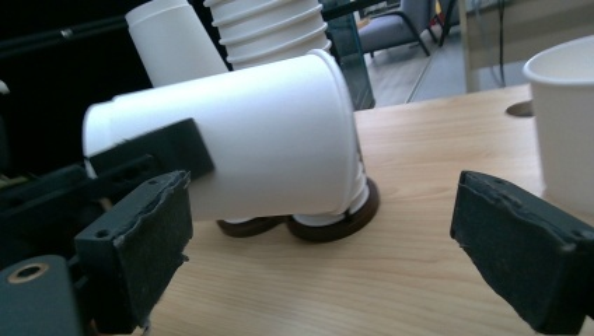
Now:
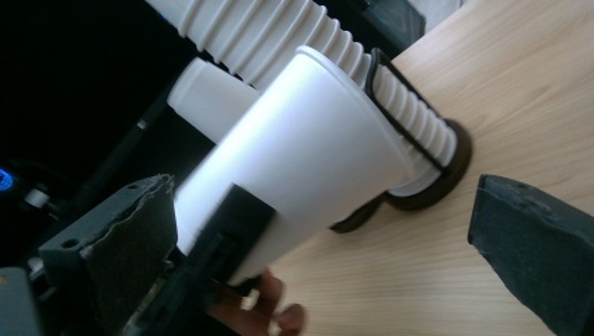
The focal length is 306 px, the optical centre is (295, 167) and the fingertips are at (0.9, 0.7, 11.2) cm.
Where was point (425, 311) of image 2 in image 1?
[275, 332]
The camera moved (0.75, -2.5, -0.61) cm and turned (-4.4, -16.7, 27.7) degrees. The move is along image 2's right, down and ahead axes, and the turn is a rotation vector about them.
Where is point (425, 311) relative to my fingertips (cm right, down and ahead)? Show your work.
Same point in image 1: (275, 332)
Lens distortion: small
Corrected for the turn = (275, 332) rotated by (4.4, 16.7, -27.7) degrees = (438, 281)
Parallax in y = 281 − 311 = -30 px
Pixels from centre = 281 − 167 = 114 px
Depth = (focal length × move down − pixels from centre × move ahead) ÷ parallax = (306 × (-2.5) − 114 × (-0.61)) ÷ (-30) = (-765 − (-69.54)) ÷ (-30) = -695.46 ÷ (-30) = 23.2 cm
Right of the camera = (x − centre x) × depth ÷ focal length = (425 − 295) × 23.2 ÷ 306 = 9.9 cm
Down from the camera = (y − centre y) × depth ÷ focal length = (311 − 167) × 23.2 ÷ 306 = 10.9 cm
From the fingertips = (right, down, depth) − fingertips = (9.9, 10.9, 23.2) − (0.9, 0.7, 11.2) = (9.0, 10.2, 12.0) cm
If I closed now, would that point be between the fingertips? no
